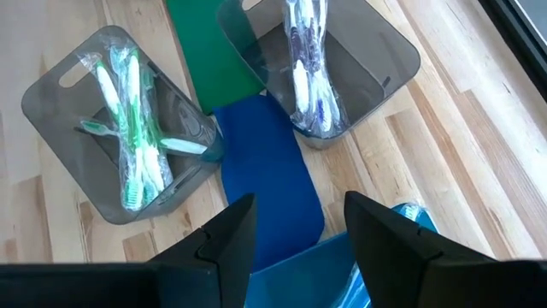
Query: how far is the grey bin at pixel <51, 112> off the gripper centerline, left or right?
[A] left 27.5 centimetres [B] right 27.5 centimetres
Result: [A]
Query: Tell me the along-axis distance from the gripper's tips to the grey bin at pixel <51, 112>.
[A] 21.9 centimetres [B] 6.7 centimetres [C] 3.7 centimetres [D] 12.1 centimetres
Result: [A]
